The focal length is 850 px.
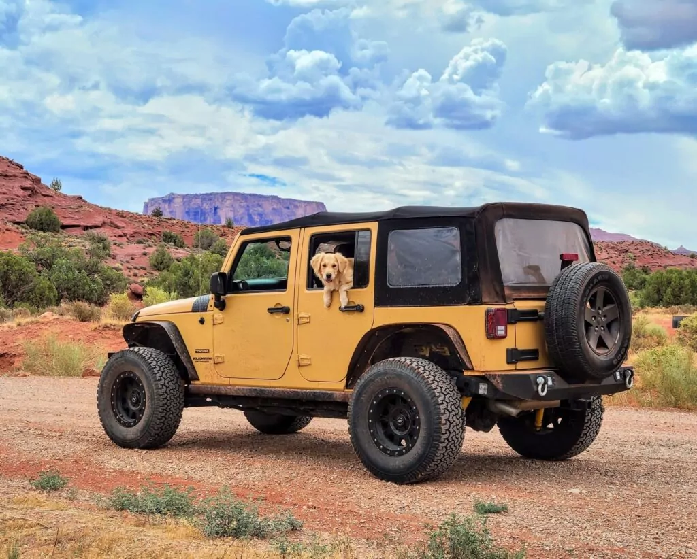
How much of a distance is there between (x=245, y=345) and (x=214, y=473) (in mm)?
1355

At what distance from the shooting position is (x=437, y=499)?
21.2 ft

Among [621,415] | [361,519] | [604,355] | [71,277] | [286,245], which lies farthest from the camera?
[71,277]

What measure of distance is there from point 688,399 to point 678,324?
15.2m

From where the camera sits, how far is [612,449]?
9070mm

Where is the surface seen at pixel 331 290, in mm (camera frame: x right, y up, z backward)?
(-156, -101, -7617)

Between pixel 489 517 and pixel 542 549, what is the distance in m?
0.82

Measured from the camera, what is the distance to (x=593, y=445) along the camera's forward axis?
938cm

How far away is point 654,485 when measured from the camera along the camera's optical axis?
7094mm

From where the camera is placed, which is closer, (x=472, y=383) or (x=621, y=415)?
(x=472, y=383)

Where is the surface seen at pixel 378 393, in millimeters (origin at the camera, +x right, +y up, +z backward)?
(249, -959, -7125)

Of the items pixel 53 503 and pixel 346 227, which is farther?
pixel 346 227

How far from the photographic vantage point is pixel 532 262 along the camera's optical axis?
7.30 meters

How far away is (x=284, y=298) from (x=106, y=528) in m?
3.33

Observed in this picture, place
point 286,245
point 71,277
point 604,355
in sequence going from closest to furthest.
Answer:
point 604,355 → point 286,245 → point 71,277

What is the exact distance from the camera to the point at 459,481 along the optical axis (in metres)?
7.26

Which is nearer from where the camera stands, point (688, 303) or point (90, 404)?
point (90, 404)

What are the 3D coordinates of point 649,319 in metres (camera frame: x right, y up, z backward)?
(9.77, -1.32, -27.52)

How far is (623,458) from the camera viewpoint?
8516 mm

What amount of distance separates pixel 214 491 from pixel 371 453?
4.40ft

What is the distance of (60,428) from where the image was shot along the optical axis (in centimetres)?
1048

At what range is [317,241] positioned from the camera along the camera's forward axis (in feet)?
26.1

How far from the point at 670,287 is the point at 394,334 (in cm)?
3697
